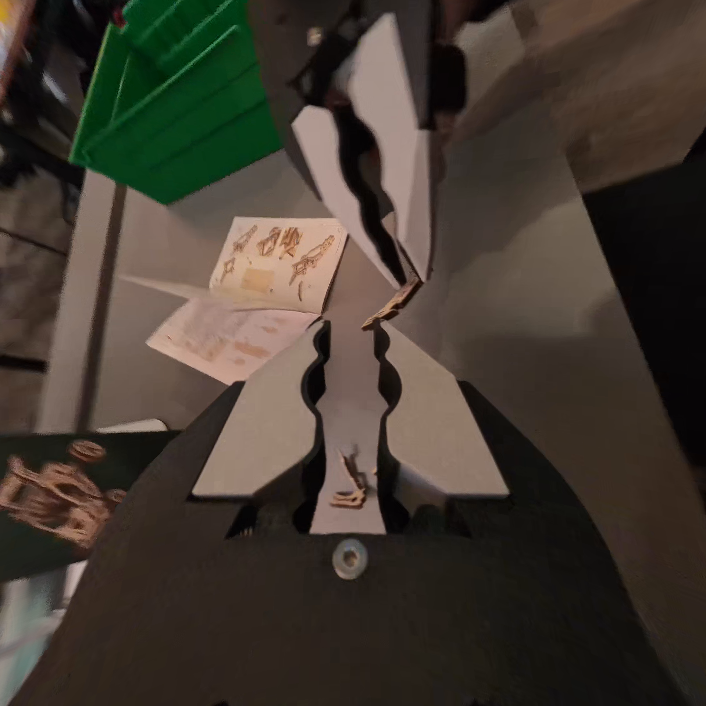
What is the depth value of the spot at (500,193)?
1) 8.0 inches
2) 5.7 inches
1) 8.0 inches
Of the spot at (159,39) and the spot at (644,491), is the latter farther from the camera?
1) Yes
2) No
2) No
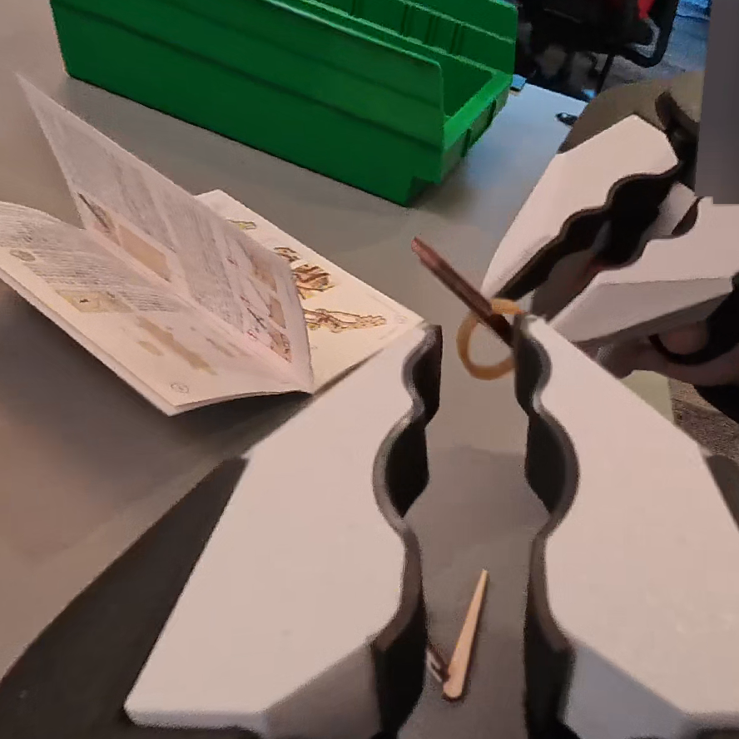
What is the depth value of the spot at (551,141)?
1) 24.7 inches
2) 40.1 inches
1) 24.7 inches
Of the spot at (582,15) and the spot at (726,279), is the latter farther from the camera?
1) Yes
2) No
2) No
